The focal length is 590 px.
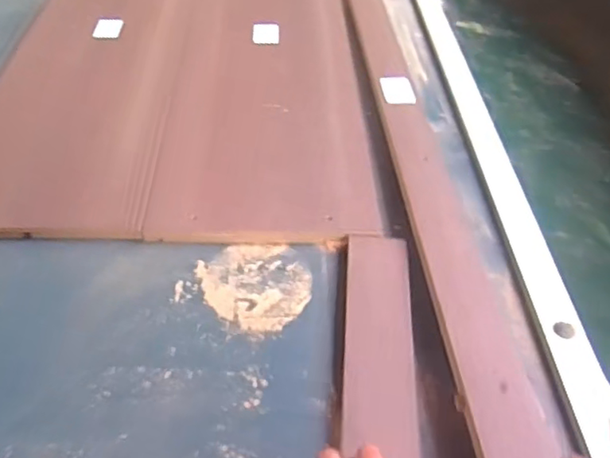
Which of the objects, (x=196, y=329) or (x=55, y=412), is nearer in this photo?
(x=55, y=412)

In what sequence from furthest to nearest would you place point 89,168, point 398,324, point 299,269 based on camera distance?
point 89,168
point 299,269
point 398,324

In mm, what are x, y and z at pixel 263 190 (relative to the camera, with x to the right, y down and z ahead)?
(-52, -48, 725)

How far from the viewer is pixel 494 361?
553mm

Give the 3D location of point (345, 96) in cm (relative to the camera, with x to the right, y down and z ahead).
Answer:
(5.9, -19.5, 86.7)

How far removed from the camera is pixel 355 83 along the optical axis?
2.935ft

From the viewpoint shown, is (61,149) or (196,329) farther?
(61,149)

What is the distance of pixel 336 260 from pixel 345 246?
20mm

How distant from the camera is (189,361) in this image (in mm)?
579

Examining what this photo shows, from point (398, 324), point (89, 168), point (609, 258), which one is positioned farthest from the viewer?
point (609, 258)

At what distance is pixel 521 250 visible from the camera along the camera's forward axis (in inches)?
26.46

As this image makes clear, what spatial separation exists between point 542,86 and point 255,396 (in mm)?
2250

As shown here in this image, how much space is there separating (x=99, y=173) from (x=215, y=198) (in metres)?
0.16

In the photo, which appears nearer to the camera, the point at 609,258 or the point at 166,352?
the point at 166,352

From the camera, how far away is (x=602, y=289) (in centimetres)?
191.7

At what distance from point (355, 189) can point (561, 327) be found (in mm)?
267

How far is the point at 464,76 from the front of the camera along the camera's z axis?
0.90 metres

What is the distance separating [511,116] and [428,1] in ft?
4.79

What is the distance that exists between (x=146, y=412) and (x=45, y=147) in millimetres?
415

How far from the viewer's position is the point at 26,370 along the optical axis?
1.868 ft

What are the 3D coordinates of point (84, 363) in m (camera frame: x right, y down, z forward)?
(-0.219, 0.134, 0.574)

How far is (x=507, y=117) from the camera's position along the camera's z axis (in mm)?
2412

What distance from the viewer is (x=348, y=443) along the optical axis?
0.52 metres
